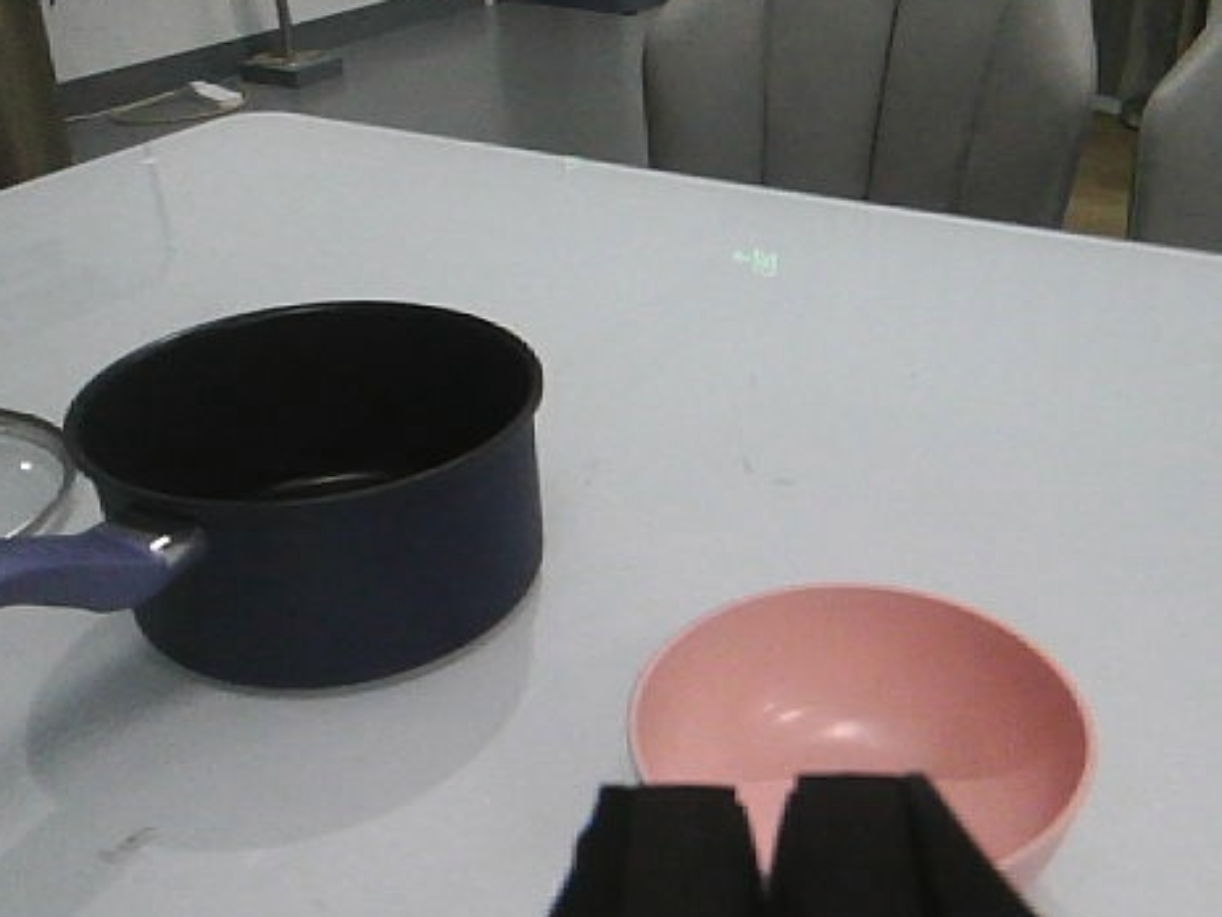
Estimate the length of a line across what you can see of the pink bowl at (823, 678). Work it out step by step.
Physical size ≈ 13.3 cm
Edges: (630, 709), (1092, 747)
Size in the image = √((1092 - 630)² + (747 - 709)²) = 464 px
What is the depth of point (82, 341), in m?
0.732
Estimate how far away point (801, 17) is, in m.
1.382
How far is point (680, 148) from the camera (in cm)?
140.3
